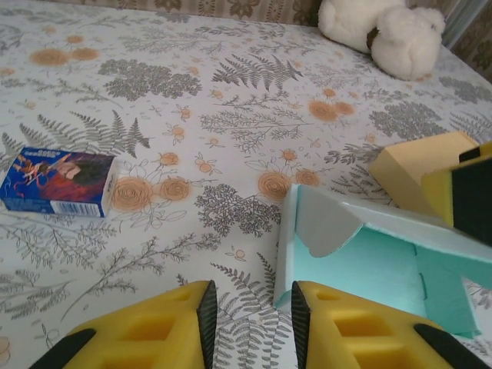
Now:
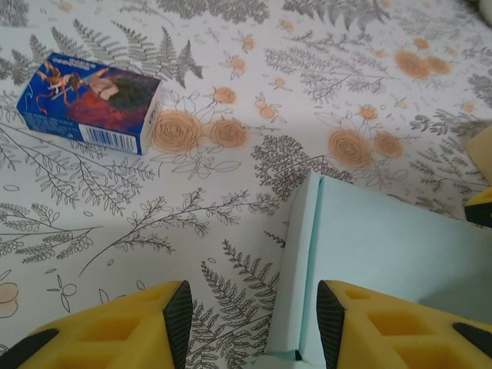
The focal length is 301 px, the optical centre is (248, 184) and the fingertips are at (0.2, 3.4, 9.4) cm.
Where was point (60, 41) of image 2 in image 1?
[27, 134]
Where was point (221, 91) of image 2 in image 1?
[166, 155]
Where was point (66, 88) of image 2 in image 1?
[38, 174]
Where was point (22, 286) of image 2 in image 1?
[13, 338]
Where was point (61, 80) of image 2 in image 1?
[33, 168]
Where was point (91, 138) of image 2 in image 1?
[61, 210]
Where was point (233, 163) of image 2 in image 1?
[180, 212]
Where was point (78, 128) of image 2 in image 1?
[50, 204]
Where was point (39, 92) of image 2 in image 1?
[16, 181]
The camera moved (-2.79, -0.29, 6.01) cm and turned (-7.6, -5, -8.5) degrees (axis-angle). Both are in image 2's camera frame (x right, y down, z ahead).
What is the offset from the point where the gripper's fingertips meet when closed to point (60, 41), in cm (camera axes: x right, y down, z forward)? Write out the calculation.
Match in image 1: (27, 134)
Lens distortion: small
Without the rotation = (27, 134) rotated by (7.6, 5, 8.5) degrees = (70, 66)
Disparity in y = 66 - 41 = 25 px
Pixels from centre = 66 - 184 = -118 px
Depth = (focal length * move down - pixels from centre * move ahead) / disparity = (301 * (-0.29) - (-118) * 6.01) / 25 = (-87.29 - (-709.18)) / 25 = 621.89 / 25 = 24.9 cm
Right of the camera ~ -15.8 cm
Down from the camera ~ -12.1 cm
From the fingertips = (right, down, depth) - fingertips = (-15.8, -12.1, 24.9) - (0.2, 3.4, 9.4) = (-16.0, -15.5, 15.5) cm
Between the fingers? no
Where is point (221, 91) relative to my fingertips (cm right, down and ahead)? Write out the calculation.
Match in image 1: (166, 155)
Lens distortion: small
Without the rotation = (166, 155) rotated by (7.6, 5, 8.5) degrees = (200, 105)
Disparity in x = 200 - 221 = -21 px
Pixels from centre = 200 - 248 = -48 px
Depth = (focal length * move right - pixels from centre * move ahead) / disparity = (301 * (-2.79) - (-48) * 6.01) / (-21) = (-839.79 - (-288.48)) / (-21) = -551.31 / (-21) = 26.3 cm
Right of the camera = (x - centre x) * depth / focal length = (221 - 248) * 26.3 / 301 = -2.4 cm
Down from the camera = (y - centre y) * depth / focal length = (91 - 184) * 26.3 / 301 = -8.1 cm
From the fingertips = (right, down, depth) - fingertips = (-2.4, -8.1, 26.3) - (0.2, 3.4, 9.4) = (-2.6, -11.5, 16.9) cm
Between the fingers? no
